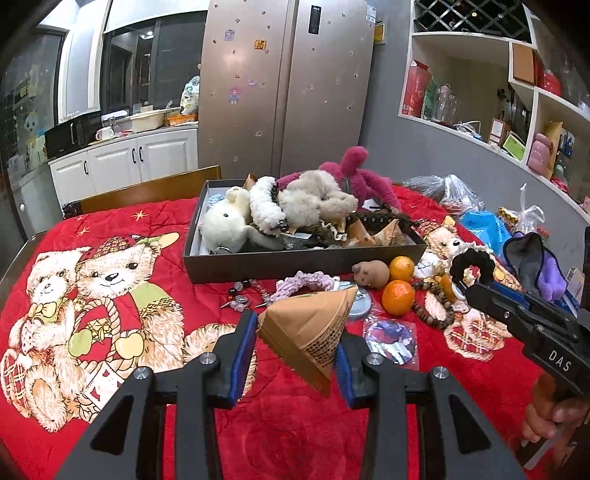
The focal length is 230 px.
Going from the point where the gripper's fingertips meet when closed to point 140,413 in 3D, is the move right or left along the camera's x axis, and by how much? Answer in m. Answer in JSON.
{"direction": "left", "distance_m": 0.045}

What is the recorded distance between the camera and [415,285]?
0.859ft

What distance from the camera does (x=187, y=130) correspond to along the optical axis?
4.016 ft

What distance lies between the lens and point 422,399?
0.06m

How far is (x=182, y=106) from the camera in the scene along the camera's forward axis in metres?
1.22

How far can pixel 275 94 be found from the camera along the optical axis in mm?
913

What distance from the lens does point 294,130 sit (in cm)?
106.0

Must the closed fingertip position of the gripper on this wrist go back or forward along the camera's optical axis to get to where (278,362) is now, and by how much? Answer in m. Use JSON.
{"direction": "forward", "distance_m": 0.048}

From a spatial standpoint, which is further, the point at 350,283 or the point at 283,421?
the point at 350,283

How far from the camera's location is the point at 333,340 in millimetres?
88

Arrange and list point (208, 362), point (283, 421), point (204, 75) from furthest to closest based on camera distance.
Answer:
point (204, 75), point (283, 421), point (208, 362)

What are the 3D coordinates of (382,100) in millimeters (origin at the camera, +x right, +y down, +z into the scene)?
(509, -857, 966)

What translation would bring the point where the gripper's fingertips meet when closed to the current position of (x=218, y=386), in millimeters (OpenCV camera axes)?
(-25, 11, -64)

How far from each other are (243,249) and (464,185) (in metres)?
0.65

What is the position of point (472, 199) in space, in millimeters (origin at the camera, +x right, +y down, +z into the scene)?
(521, -157, 477)

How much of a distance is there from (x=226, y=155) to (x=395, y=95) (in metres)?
0.95

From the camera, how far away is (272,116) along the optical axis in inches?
38.72

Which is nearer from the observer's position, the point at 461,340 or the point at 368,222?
the point at 461,340

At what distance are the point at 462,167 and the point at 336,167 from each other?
0.71 metres

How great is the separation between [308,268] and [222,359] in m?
0.19

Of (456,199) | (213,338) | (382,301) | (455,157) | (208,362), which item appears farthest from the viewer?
(455,157)

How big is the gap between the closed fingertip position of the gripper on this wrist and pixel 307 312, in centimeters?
4.8

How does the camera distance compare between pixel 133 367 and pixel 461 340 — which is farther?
pixel 461 340

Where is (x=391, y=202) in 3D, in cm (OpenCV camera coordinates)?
(16.0, -8.2, 32.6)

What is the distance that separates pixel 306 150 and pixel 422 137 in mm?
617

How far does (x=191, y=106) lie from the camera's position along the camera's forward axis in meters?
1.22

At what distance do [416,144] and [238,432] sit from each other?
45.44 inches
